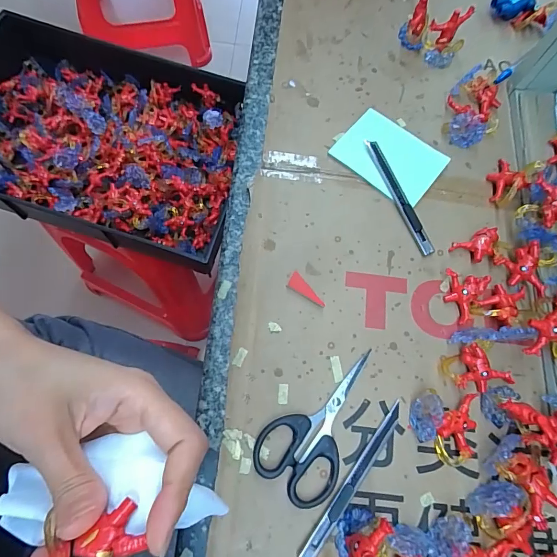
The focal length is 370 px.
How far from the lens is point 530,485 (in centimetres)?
27.5

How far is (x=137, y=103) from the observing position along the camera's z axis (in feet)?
2.09

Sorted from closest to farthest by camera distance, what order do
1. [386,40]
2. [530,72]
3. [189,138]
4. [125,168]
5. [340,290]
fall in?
[340,290] < [530,72] < [386,40] < [125,168] < [189,138]

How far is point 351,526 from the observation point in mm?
274

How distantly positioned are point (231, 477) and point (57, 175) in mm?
521

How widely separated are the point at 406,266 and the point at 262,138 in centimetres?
19.5

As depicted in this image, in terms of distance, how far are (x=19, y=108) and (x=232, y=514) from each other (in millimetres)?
715

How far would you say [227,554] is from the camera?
0.879 ft

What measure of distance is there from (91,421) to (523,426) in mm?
319

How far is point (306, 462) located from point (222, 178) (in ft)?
1.39

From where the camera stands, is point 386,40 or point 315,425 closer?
point 315,425

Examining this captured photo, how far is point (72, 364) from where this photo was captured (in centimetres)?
18.3

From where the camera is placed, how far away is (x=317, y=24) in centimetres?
43.1

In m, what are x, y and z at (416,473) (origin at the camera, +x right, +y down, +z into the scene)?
(0.110, 0.155, 0.295)

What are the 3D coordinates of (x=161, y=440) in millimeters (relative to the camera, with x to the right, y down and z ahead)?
(-54, 75, 172)

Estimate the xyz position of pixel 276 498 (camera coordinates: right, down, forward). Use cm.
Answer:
(-0.1, 16.6, 28.0)

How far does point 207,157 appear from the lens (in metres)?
0.62

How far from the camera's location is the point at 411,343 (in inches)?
12.83

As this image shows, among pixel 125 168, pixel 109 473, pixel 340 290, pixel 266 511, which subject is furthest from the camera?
pixel 125 168

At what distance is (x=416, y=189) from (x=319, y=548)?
1.032 ft

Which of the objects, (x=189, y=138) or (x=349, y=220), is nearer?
(x=349, y=220)

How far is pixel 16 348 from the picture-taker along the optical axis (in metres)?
0.19

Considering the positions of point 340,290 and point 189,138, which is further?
point 189,138
